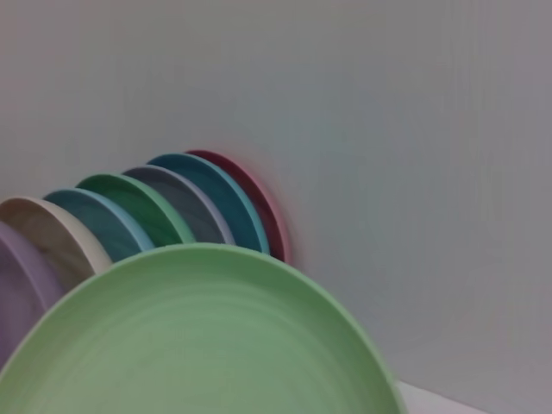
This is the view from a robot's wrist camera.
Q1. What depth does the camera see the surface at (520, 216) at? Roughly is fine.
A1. 15in

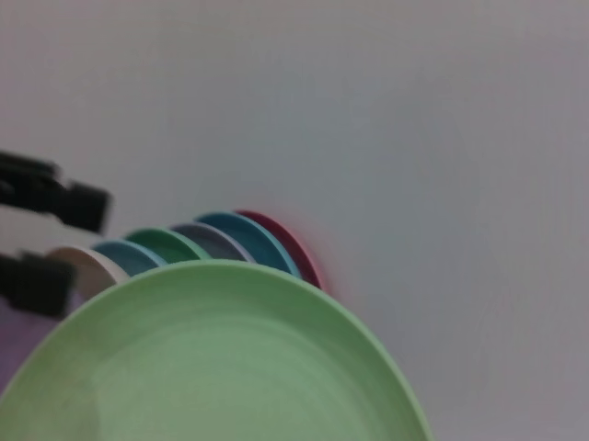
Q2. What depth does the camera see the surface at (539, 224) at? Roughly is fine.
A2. 15in

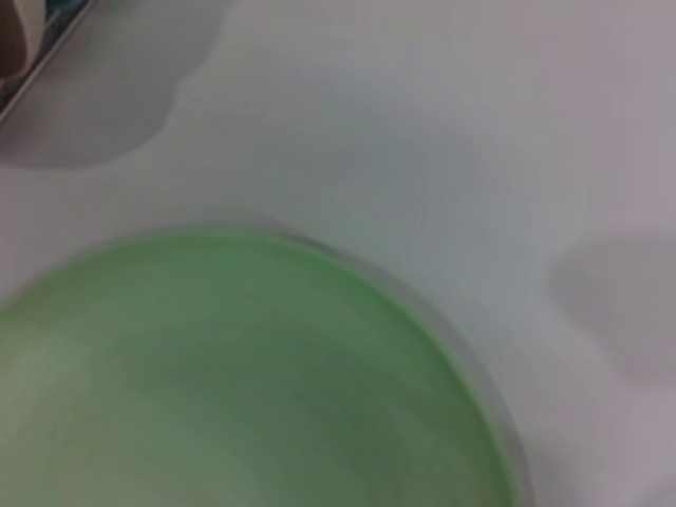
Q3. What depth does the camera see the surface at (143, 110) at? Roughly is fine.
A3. 11in

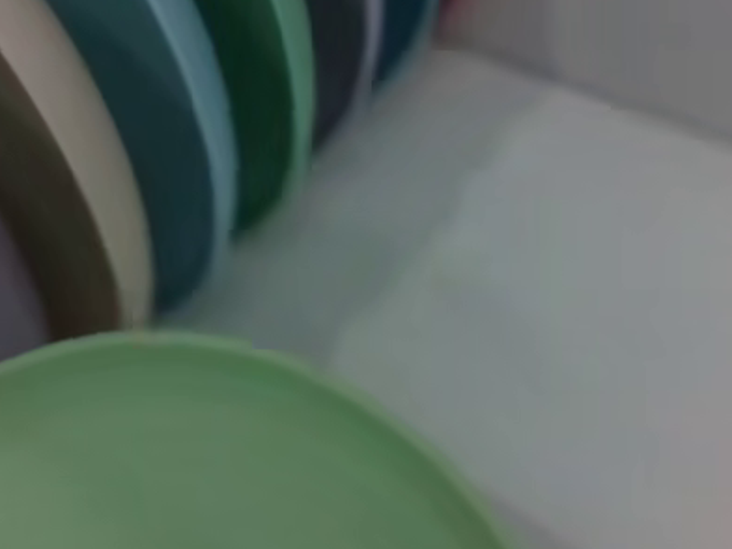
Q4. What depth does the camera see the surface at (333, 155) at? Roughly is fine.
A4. 17in

